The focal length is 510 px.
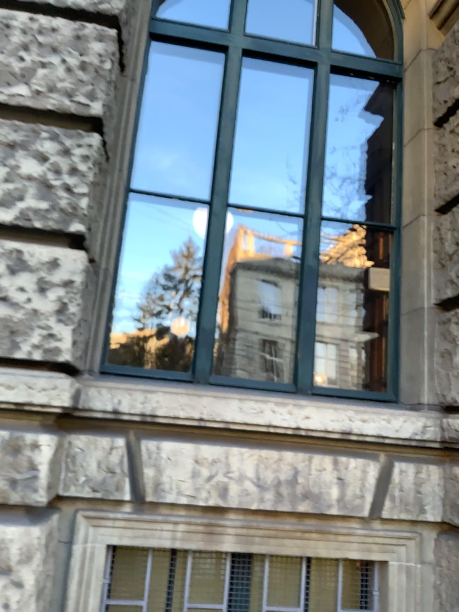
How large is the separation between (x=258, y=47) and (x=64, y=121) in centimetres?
152

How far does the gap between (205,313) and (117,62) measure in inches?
50.0

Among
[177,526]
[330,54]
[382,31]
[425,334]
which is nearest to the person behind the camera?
[177,526]

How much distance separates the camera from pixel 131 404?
2.19 m

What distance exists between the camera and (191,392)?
229 cm

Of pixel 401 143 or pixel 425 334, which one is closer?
pixel 425 334

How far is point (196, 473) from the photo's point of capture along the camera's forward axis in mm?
2197

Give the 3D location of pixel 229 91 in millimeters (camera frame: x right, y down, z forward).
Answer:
(5, -1212, 2982)

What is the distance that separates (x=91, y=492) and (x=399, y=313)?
5.65 ft

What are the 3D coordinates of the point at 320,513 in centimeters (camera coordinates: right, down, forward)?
(40, 94, 224)

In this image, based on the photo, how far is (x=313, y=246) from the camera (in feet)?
9.36

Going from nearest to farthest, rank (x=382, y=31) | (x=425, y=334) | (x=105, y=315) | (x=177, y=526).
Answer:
1. (x=177, y=526)
2. (x=105, y=315)
3. (x=425, y=334)
4. (x=382, y=31)

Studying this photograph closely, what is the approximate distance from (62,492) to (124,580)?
1.75 ft

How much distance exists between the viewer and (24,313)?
6.35 feet

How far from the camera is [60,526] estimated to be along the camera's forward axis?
81.1 inches

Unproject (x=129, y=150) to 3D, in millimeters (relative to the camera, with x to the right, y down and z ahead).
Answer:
(-517, -773, 2664)

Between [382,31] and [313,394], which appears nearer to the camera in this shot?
[313,394]

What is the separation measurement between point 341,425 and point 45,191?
161 cm

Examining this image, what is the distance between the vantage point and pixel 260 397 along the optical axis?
232cm

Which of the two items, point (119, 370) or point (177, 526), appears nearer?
point (177, 526)

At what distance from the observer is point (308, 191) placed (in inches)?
114

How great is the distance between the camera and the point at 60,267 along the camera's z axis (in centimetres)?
199

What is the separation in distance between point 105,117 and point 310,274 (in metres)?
1.31
